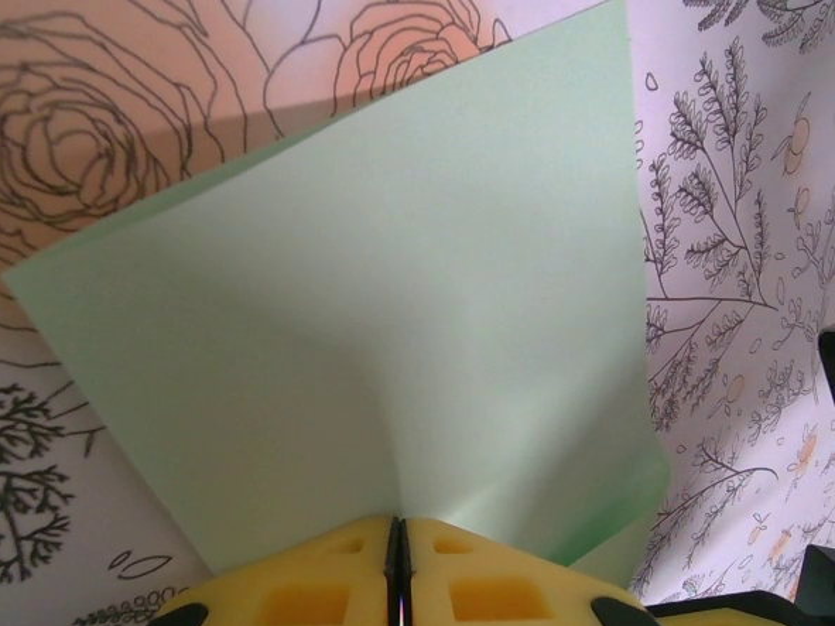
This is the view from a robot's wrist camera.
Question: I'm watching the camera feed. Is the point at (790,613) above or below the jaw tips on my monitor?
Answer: The point at (790,613) appears below the jaw tips in the image.

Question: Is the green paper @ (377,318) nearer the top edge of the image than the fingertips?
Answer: Yes.

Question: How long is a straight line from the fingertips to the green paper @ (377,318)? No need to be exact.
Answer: Measured at the fingertips, my distance to the green paper is 4 centimetres.

